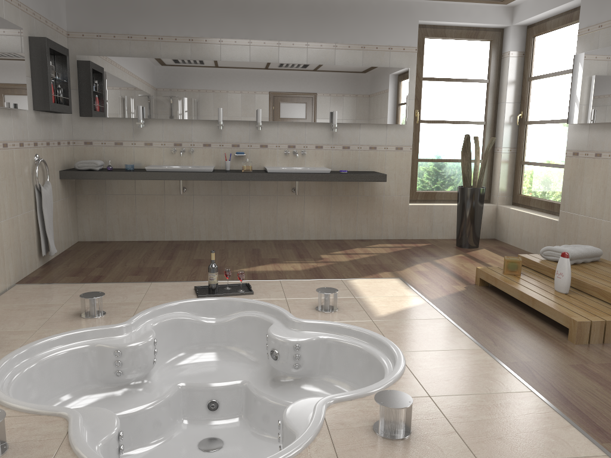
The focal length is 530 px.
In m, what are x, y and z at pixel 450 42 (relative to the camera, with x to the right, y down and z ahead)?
(1.65, -2.12, 6.00)

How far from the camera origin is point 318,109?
5660 millimetres

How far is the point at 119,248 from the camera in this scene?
5.33m

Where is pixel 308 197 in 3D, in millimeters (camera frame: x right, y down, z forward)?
(37, -349, 5892)

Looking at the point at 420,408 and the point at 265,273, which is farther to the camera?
the point at 265,273

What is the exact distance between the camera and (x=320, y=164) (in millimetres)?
5850

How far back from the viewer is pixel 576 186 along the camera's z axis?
188 inches

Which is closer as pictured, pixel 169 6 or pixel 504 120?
pixel 169 6

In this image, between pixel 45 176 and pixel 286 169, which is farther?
pixel 286 169

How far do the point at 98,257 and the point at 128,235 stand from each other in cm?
82

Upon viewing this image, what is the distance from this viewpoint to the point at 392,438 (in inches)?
79.6

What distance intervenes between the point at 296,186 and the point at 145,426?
3.13m

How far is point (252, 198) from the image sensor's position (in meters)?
5.81

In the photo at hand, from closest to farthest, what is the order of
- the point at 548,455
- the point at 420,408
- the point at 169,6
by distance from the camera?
the point at 548,455 → the point at 420,408 → the point at 169,6

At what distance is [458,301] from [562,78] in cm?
291

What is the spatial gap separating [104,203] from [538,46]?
16.2 ft

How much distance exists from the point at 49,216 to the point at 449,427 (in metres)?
3.82

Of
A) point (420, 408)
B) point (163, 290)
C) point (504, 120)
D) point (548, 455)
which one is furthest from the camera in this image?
point (504, 120)

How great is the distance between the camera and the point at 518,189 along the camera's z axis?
19.9ft

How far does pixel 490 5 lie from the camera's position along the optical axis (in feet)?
19.0

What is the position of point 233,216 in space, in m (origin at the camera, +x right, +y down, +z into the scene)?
(-0.80, -0.13, 5.82)

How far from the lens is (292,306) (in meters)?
3.60

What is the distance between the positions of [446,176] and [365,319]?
3384mm
